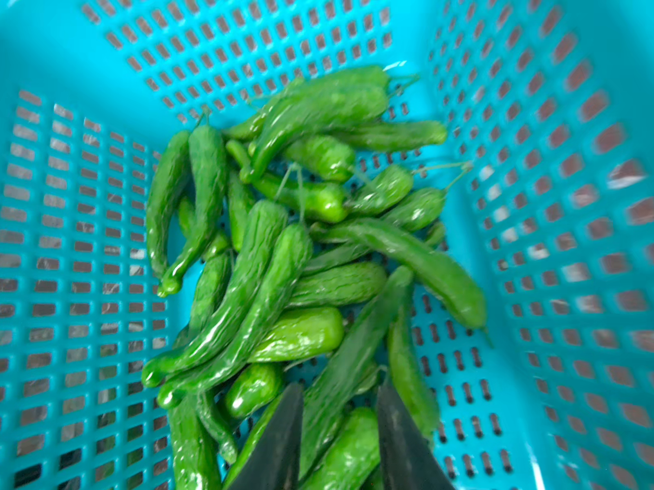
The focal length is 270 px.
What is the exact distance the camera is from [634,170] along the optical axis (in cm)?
7.4

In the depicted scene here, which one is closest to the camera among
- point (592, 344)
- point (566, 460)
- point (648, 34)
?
point (648, 34)

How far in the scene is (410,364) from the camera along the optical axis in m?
0.136

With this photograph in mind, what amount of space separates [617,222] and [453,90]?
0.111m

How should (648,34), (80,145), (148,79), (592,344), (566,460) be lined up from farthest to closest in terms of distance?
(148,79)
(80,145)
(566,460)
(592,344)
(648,34)

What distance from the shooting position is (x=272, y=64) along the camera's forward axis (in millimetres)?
192

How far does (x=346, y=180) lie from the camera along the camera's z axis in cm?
16.4

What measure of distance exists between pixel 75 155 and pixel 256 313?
144 mm

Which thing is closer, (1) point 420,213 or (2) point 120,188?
(1) point 420,213

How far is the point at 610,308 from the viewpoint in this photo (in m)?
0.088

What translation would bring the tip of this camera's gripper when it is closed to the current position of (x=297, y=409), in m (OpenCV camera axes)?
(-0.013, -0.003, -0.011)

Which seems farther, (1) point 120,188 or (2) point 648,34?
(1) point 120,188

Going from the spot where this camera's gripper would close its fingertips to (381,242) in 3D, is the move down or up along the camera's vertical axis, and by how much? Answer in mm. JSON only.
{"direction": "up", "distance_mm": 51}

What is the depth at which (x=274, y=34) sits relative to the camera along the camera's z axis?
0.177 metres

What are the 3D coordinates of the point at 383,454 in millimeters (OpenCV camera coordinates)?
(17, 60, 84)

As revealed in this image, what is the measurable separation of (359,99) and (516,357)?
0.160m

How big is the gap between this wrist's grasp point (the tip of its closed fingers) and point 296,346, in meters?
0.053

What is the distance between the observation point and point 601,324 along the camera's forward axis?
0.092 meters

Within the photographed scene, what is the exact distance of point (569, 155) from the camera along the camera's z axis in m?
0.093

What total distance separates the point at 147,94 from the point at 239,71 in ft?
0.222

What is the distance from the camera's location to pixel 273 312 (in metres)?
0.139

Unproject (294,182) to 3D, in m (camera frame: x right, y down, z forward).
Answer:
(-0.019, -0.036, 0.171)

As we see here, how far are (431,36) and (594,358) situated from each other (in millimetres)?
182

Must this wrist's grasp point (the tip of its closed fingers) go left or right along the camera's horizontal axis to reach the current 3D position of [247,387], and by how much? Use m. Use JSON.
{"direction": "left", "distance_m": 0.048}

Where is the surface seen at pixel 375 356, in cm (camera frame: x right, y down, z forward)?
(2.6, 5.5, 14.5)

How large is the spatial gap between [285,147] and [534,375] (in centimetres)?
18.2

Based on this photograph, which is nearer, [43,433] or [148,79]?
[43,433]
